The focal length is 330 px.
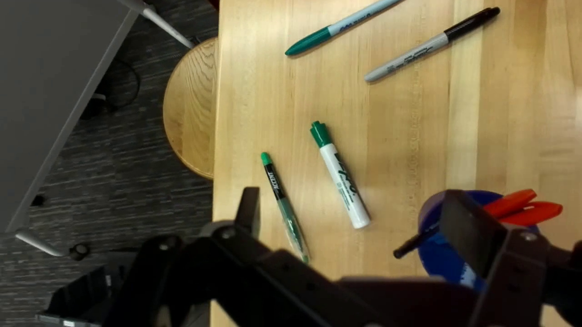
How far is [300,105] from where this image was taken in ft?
1.248

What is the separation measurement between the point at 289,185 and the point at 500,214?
0.207 meters

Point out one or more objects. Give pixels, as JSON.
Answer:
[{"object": "blue cup", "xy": [445, 260]}, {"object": "black pen", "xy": [411, 245]}]

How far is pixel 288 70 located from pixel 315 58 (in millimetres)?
33

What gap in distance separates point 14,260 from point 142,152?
103.9 cm

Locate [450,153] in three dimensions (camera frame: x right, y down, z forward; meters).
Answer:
(0.161, -0.011, 0.339)

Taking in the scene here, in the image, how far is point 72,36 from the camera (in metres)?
1.136

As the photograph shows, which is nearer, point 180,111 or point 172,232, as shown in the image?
point 180,111

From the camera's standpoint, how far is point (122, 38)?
51.12 inches

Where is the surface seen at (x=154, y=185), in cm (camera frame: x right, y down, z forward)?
(-65.1, 10.2, 158.8)

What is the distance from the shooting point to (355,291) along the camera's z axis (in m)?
0.087

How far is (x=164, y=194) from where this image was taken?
1.573 metres

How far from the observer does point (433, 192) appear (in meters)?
0.344

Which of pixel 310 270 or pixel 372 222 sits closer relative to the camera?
pixel 310 270

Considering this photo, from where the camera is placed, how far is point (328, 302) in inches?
2.98

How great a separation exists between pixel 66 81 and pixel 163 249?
1.370m

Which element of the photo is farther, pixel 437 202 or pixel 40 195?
pixel 40 195

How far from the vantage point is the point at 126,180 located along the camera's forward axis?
163.2 cm
